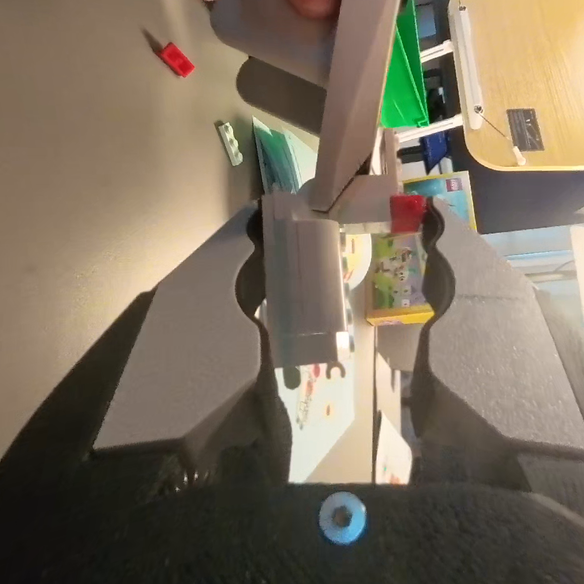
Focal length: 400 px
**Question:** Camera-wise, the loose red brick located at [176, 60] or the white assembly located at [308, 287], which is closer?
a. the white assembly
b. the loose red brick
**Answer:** a

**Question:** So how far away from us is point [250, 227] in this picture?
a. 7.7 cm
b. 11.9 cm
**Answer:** b

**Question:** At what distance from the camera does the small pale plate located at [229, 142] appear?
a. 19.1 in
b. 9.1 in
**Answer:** b

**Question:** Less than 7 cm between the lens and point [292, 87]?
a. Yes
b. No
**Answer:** b

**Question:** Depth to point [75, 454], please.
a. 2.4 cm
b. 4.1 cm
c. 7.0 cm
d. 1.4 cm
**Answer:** c

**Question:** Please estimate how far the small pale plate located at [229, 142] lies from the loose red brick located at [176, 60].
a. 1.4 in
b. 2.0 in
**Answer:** b

